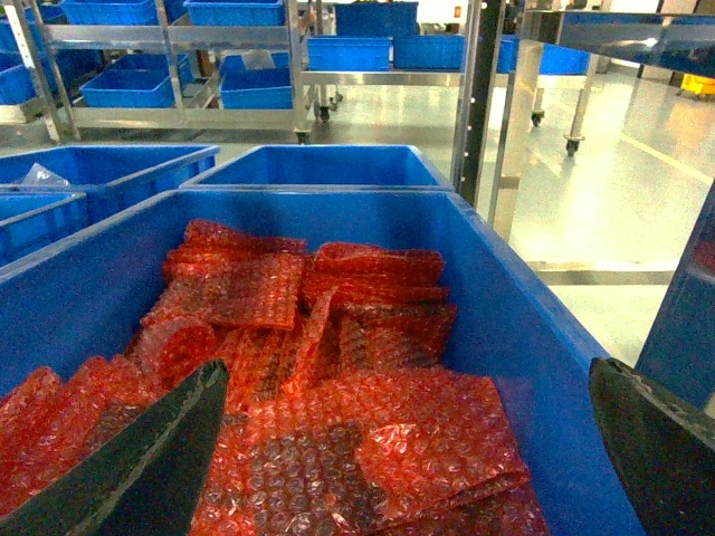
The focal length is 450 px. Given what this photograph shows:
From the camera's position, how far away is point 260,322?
0.390 m

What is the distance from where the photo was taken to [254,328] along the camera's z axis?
0.391 metres

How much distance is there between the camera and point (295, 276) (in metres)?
0.450

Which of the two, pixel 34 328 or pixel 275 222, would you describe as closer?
pixel 34 328

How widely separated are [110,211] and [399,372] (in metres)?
0.469

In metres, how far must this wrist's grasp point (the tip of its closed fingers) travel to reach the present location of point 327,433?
0.175

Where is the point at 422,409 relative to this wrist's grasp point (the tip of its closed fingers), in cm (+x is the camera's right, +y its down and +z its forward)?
(2.7, 5.8, 17.2)

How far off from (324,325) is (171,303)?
0.156m

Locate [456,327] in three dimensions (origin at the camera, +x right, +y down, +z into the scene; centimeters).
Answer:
(9.0, 5.0, 44.0)

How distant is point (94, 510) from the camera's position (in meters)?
0.060

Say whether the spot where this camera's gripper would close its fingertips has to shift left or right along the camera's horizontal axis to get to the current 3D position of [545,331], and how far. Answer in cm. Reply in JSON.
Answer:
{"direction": "right", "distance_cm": 8.6}

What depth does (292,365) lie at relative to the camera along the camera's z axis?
0.341m

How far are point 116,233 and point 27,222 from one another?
0.120 meters

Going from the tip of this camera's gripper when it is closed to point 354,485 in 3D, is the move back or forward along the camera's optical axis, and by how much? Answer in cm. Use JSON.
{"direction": "forward", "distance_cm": 12.7}

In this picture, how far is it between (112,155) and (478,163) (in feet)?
2.575

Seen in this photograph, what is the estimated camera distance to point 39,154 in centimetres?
90.3

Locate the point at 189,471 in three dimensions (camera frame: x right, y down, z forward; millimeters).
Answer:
(-32, 36, 83)

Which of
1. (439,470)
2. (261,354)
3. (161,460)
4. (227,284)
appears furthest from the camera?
(227,284)

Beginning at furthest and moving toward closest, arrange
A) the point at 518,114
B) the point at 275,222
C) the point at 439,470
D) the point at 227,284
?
the point at 518,114 → the point at 275,222 → the point at 227,284 → the point at 439,470

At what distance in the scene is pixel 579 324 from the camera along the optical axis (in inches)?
9.19

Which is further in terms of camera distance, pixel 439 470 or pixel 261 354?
pixel 261 354

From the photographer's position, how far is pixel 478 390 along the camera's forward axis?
0.297 m

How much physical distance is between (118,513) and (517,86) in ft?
2.636

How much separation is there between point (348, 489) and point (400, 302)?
251mm

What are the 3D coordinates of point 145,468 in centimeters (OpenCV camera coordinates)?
(-3.4, 2.9, 6.9)

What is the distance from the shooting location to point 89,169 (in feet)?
3.293

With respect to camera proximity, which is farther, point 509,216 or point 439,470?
point 509,216
